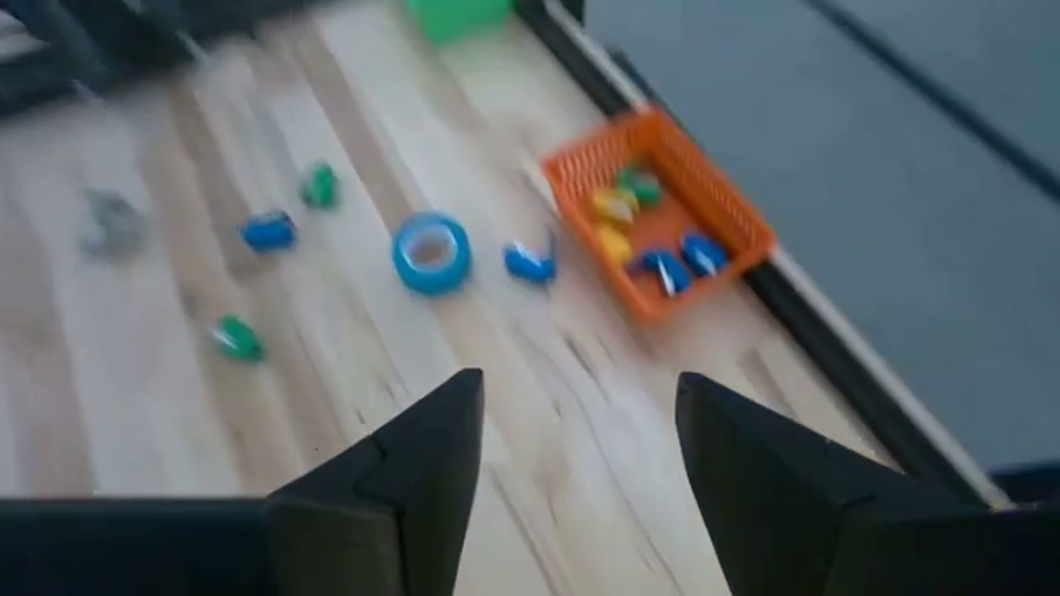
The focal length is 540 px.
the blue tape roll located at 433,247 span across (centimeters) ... 6
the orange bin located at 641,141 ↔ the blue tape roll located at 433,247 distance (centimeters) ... 19
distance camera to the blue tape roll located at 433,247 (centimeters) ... 45
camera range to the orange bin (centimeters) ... 45
